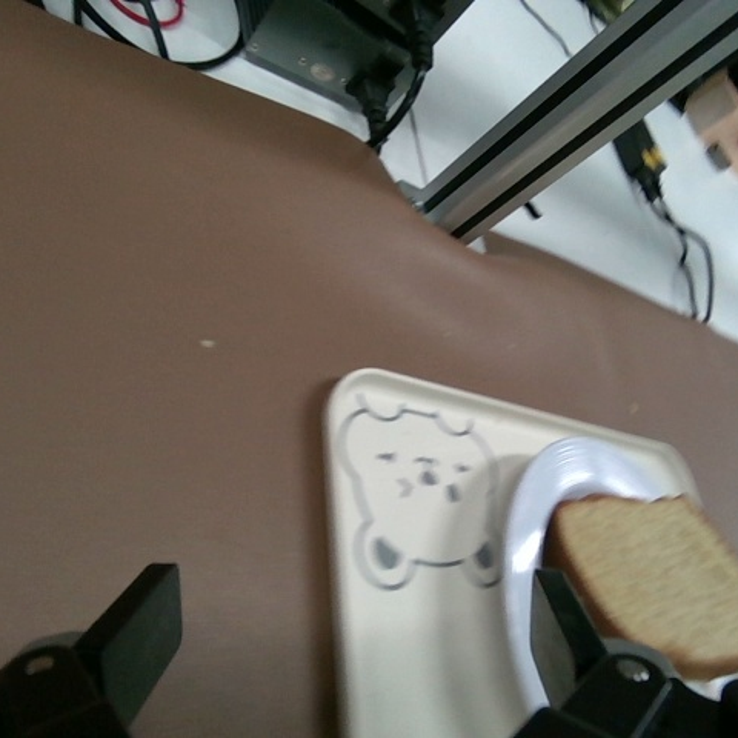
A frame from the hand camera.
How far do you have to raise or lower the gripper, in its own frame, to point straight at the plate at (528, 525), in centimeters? down: 3.1 centimeters
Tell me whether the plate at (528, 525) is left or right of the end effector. right
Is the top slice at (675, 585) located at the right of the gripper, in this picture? yes
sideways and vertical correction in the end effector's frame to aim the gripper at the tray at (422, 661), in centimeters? right: 2.3 centimeters, down: 8.2 centimeters
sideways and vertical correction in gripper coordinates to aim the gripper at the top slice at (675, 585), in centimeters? right: 16.9 centimeters, down: 7.1 centimeters
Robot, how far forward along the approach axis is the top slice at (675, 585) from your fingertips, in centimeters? 16.5 centimeters
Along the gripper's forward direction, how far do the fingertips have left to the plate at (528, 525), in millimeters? 153 millimeters
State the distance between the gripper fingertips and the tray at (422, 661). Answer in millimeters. 138 millimeters
